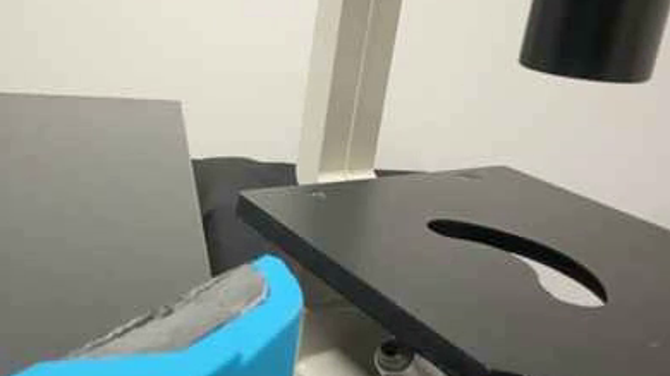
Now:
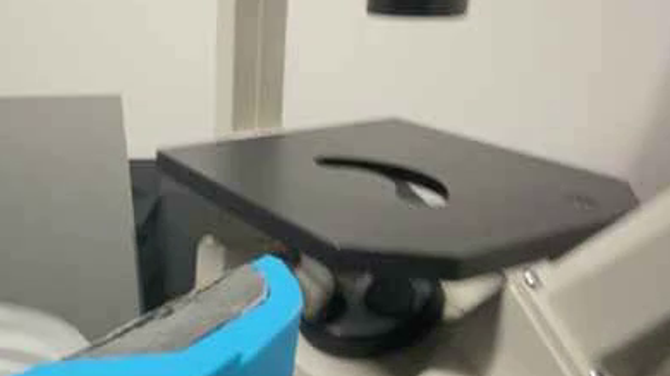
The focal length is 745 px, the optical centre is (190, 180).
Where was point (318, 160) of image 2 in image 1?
[430, 224]
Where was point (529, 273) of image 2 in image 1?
out of view
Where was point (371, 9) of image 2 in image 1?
[526, 62]
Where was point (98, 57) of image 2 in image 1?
[152, 53]
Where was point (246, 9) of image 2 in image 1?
[351, 34]
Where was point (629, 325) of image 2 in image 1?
out of view
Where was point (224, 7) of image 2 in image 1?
[325, 30]
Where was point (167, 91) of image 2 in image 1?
[221, 94]
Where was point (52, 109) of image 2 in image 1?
[108, 115]
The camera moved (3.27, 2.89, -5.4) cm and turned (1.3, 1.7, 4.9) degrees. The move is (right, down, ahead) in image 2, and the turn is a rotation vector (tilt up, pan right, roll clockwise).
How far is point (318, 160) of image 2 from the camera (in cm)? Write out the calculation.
Same point in image 1: (430, 224)
Lens distortion: small
Corrected for the turn = (430, 224) rotated by (-1.3, -1.7, -4.9) degrees = (410, 221)
Parallax in x = 410 − 318 = 92 px
Pixels from centre = 410 − 190 = 220 px
Depth = (focal length × move right − pixels from centre × move ahead) / parallax = (745 × 3.27 − 220 × (-5.4)) / 92 = (2436.15 − (-1188)) / 92 = 3624.15 / 92 = 39.4 cm
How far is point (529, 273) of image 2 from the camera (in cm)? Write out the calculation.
Same point in image 1: out of view, so can't triangulate
Depth ≈ 28.8 cm
